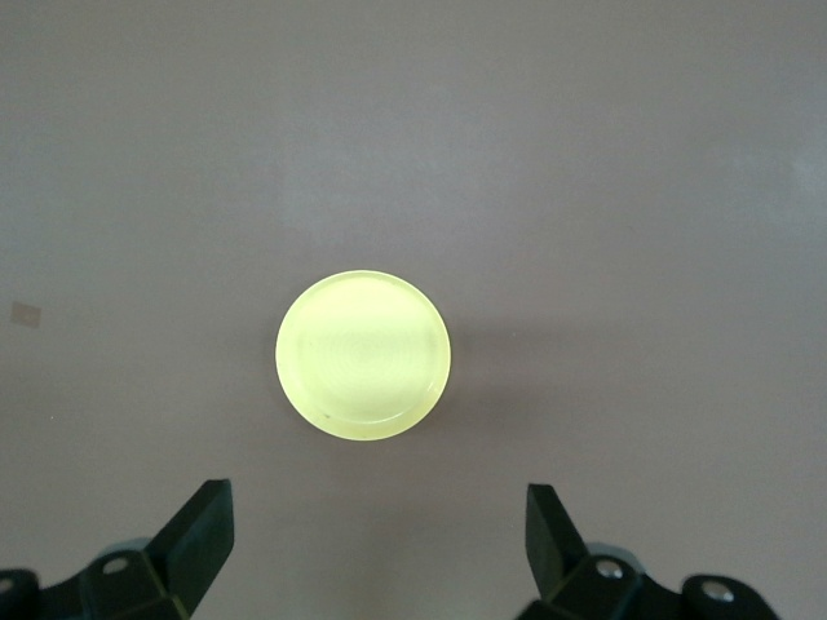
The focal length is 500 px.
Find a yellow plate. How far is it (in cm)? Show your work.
Pixel: (363, 354)
Opposite edges: (275, 355), (450, 355)
Size in the image = 450 - 275 = 175 px
Physical size ≈ 18.7 cm
Depth = focal length · physical size / size in the image = 500 · 18.7 / 175 = 53.4 cm
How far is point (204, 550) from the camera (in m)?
0.130
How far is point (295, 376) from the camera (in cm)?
54.5
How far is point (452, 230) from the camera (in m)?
0.533
